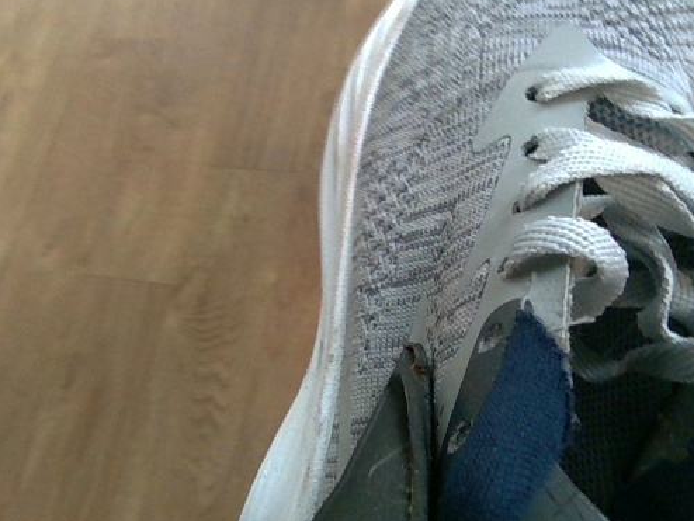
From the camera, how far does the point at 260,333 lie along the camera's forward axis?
0.523 metres

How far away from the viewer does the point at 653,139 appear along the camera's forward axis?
102 millimetres

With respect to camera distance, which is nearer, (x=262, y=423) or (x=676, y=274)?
(x=676, y=274)

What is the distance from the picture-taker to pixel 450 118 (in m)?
0.121

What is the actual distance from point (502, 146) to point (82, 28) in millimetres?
751

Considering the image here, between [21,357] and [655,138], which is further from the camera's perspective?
[21,357]

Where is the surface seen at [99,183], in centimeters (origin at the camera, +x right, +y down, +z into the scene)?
(-27.0, -8.5, 62.3)

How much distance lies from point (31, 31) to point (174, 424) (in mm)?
550

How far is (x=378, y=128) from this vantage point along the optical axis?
13.5 cm

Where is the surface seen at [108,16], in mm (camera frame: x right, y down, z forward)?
(-296, -304, 700)

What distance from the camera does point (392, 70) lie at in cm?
13.7

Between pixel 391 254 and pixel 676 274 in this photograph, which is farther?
pixel 391 254

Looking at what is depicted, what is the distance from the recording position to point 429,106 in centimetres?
12.8

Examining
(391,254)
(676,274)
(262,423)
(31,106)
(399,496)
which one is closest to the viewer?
(399,496)

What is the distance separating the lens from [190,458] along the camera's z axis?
0.508 metres

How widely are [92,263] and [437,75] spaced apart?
21.52 inches

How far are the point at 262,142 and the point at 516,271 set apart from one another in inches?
20.90

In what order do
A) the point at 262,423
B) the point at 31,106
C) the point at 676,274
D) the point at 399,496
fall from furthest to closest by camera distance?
the point at 31,106
the point at 262,423
the point at 676,274
the point at 399,496

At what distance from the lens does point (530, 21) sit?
125 mm

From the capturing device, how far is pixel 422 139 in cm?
12.5

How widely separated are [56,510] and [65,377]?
4.70 inches

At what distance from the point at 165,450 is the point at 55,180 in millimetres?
332

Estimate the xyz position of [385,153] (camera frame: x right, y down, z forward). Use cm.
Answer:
(0.9, -2.5, 13.1)
